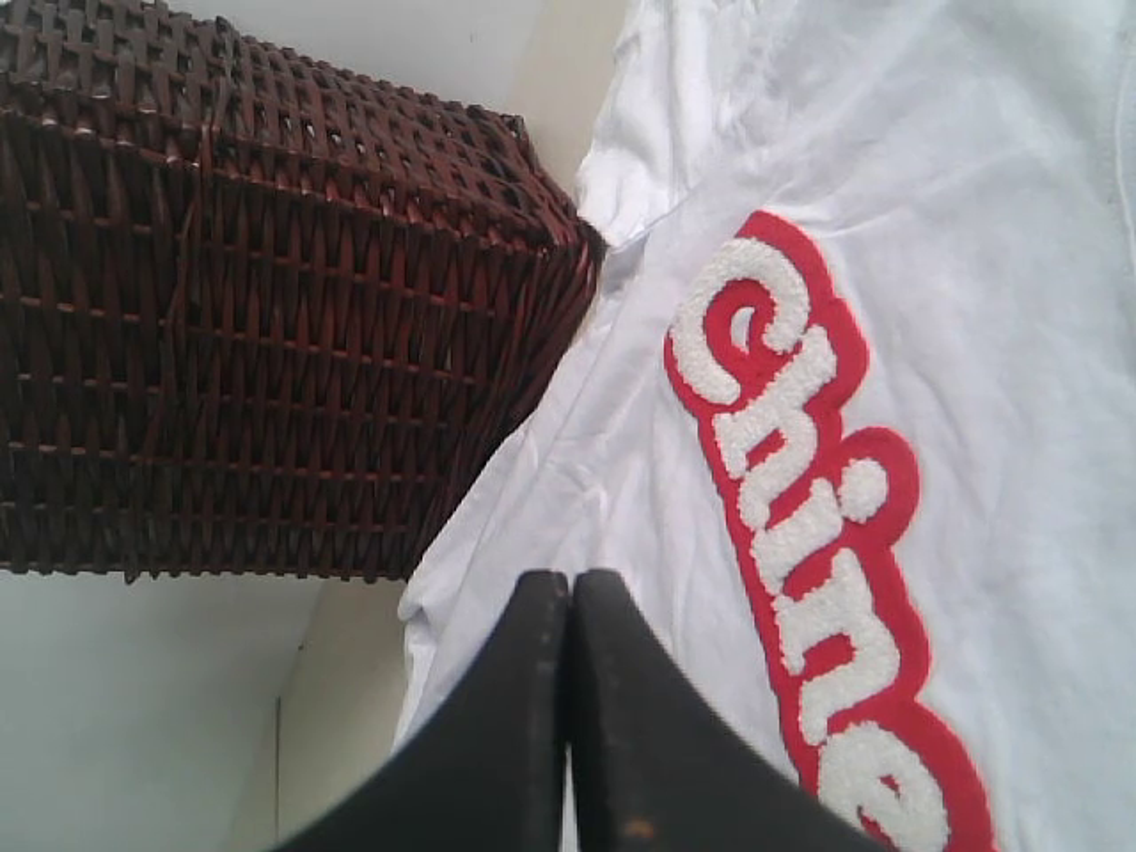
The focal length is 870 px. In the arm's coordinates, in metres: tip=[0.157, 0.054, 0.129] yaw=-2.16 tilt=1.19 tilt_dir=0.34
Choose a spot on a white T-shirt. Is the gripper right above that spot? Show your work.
White T-shirt: pixel (838, 412)
Spot straight below the gripper: right of the picture
Gap right in the picture ~ -0.100 m
Gap up in the picture ~ 0.068 m
Picture right, in the arm's axes = (cos(yaw), sin(yaw)) = (cos(-2.16), sin(-2.16)) = (-0.556, -0.831)
Picture up, in the arm's axes = (-sin(yaw), cos(yaw)) = (0.831, -0.556)
Move = gap right * picture right + gap up * picture up = -0.100 * (-0.556, -0.831) + 0.068 * (0.831, -0.556) = (0.112, 0.045) m
Target = tip + move = (0.157, 0.054) + (0.112, 0.045) = (0.269, 0.099) m
Length of the move = sqrt(0.112**2 + 0.045**2) = 0.121 m
Lined up (within 0.02 m)? 0.121 >= 0.02, so no
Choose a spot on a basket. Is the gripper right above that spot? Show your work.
Basket: pixel (297, 283)
Spot straight below the gripper: right of the picture
Gap right in the picture ~ -0.322 m
Gap up in the picture ~ 0.159 m
Picture right, in the arm's axes = (cos(yaw), sin(yaw)) = (cos(-2.16), sin(-2.16)) = (-0.556, -0.831)
Picture up, in the arm's axes = (-sin(yaw), cos(yaw)) = (0.831, -0.556)
Move = gap right * picture right + gap up * picture up = -0.322 * (-0.556, -0.831) + 0.159 * (0.831, -0.556) = (0.311, 0.179) m
Target = tip + move = (0.157, 0.054) + (0.311, 0.179) = (0.468, 0.233) m
Length of the move = sqrt(0.311**2 + 0.179**2) = 0.359 m
Lined up (within 0.02 m)? 0.359 >= 0.02, so no
